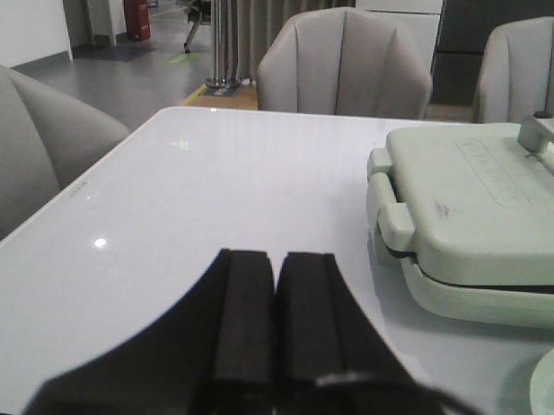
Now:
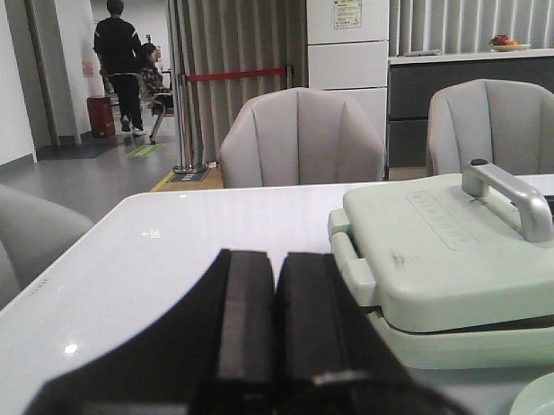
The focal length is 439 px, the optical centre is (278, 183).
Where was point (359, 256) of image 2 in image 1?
[399, 200]
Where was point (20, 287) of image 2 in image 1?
[58, 187]
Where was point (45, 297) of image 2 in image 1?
[82, 200]
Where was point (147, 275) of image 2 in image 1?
[180, 190]
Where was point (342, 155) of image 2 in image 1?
[384, 87]
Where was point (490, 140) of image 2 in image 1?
[546, 86]
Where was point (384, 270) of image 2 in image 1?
[425, 219]
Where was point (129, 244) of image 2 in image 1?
[163, 157]
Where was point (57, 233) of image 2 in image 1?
[94, 137]
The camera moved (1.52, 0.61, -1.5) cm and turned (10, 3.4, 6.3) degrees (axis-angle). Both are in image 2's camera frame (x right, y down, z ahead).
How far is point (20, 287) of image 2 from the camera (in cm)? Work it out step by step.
Match in image 1: (58, 187)
Lens distortion: small
Corrected for the turn = (58, 187) rotated by (-10, -3.4, -6.3) degrees = (25, 293)
Parallax in y = 293 - 287 = 6 px, too small to triangulate
Depth ~ 71.2 cm
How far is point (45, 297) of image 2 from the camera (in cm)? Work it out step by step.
Match in image 1: (82, 200)
Lens distortion: small
Corrected for the turn = (82, 200) rotated by (-10, -3.4, -6.3) degrees = (52, 304)
Parallax in x = 52 - 45 = 7 px, too small to triangulate
Depth ~ 55.3 cm
